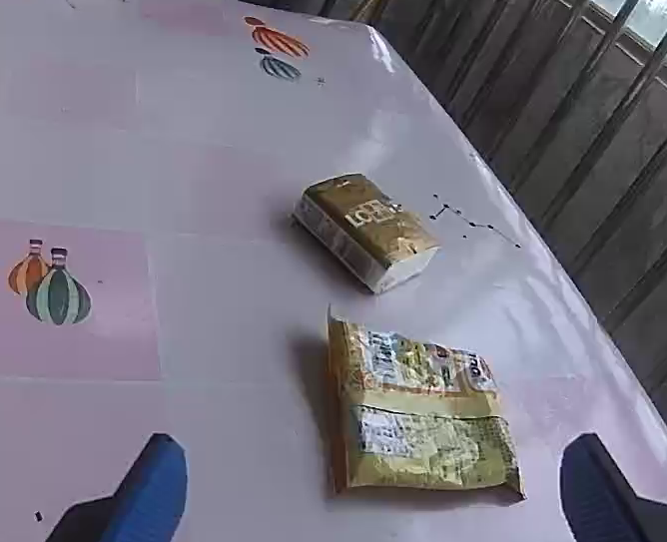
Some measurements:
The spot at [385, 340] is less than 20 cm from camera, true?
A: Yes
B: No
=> B
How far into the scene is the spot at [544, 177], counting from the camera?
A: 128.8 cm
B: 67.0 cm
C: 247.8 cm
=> A
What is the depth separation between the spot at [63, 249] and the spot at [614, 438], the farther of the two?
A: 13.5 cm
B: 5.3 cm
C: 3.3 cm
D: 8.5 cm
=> B
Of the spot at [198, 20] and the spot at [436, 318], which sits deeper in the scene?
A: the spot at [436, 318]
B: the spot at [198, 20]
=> B
